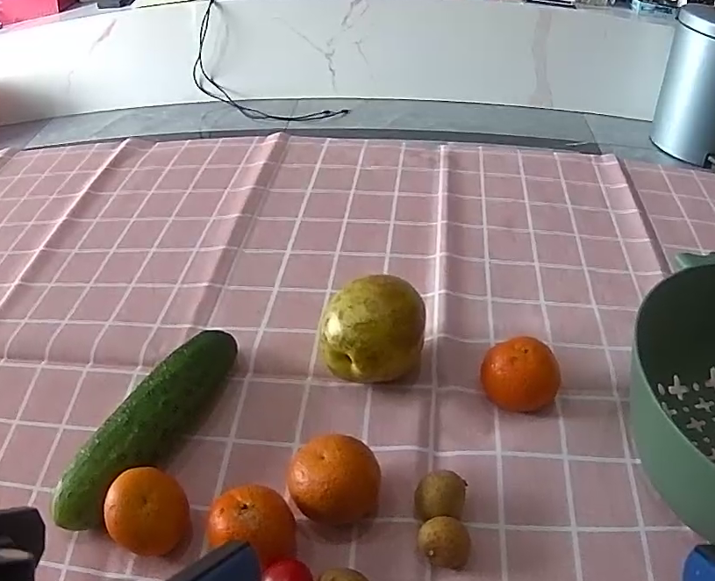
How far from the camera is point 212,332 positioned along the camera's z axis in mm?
406

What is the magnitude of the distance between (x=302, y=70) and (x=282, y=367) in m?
1.506

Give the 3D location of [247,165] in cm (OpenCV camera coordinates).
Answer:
(-11.0, -12.5, 64.1)

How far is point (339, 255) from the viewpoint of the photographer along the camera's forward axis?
513 mm

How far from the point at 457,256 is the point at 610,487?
0.228m

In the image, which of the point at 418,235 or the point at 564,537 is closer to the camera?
the point at 564,537

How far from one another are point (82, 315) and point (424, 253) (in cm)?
26.7

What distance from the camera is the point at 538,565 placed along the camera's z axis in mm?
302

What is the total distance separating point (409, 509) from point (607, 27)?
1648mm

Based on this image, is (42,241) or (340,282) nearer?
(340,282)

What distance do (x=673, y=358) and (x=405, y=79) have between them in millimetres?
1519

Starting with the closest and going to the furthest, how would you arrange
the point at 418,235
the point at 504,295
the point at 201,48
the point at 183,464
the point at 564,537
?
the point at 564,537
the point at 183,464
the point at 504,295
the point at 418,235
the point at 201,48

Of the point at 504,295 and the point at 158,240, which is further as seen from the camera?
the point at 158,240

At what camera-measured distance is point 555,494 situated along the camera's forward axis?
13.21 inches

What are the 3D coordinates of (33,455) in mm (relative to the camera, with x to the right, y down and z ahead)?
(-208, 93, 371)

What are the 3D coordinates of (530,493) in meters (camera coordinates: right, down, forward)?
(0.093, 0.110, 0.337)

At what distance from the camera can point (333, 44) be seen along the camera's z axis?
1.720 meters

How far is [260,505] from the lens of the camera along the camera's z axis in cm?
29.8

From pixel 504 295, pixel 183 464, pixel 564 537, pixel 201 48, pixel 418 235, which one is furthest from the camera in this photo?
pixel 201 48

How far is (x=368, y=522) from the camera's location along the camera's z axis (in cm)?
32.8

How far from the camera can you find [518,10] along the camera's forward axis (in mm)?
1614

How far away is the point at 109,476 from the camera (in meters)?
0.323

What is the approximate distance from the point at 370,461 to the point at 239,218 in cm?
30.1
